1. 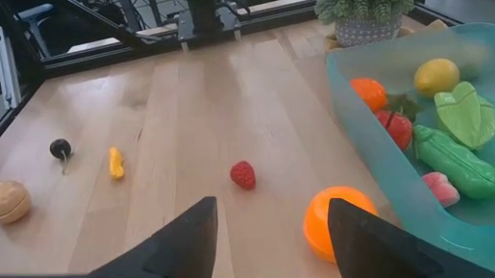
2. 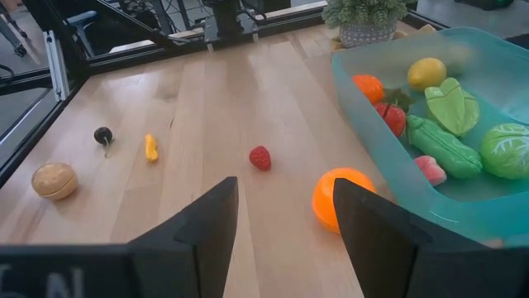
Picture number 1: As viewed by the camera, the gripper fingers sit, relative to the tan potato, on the right.
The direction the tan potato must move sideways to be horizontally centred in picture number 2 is right.
